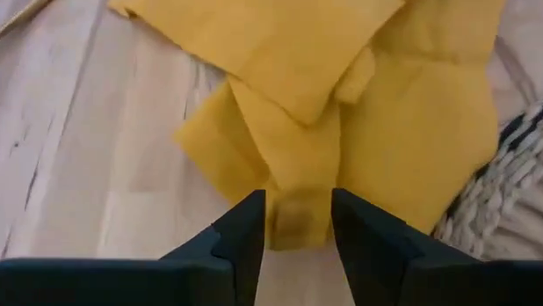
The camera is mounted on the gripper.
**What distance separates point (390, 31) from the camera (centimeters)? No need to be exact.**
about 17 centimeters

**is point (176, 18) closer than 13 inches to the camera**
yep

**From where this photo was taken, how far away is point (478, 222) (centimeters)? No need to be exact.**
about 13 centimeters

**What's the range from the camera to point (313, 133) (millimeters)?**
about 132 millimeters

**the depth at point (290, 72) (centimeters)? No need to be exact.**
about 14 centimeters

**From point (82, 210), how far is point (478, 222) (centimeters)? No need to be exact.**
about 21 centimeters

